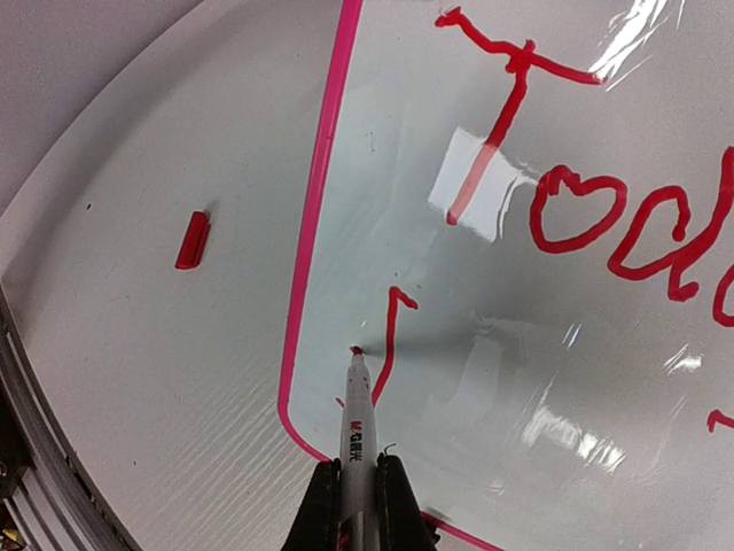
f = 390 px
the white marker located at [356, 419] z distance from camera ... 111 millimeters.
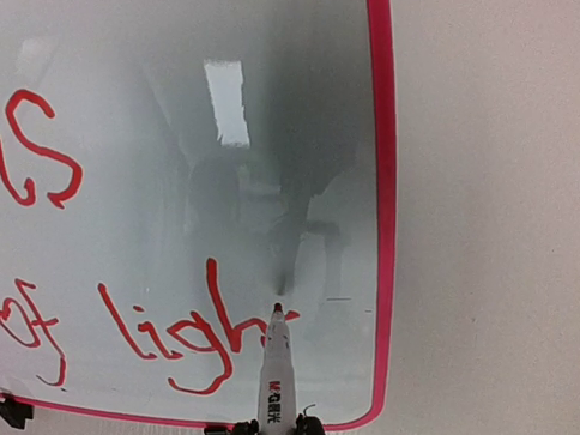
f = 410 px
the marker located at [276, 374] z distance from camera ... 109 millimeters.
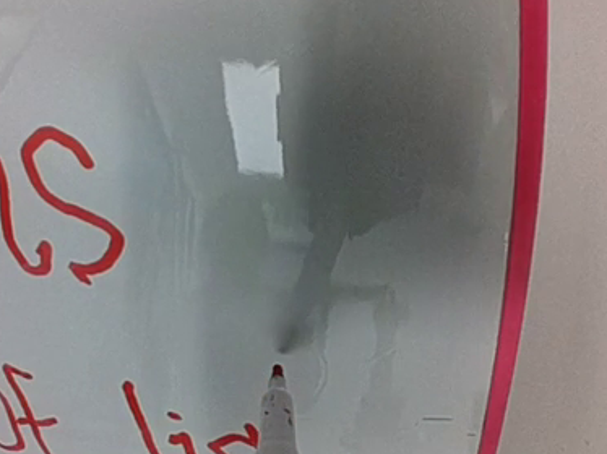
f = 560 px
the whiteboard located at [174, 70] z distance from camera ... 127 millimeters.
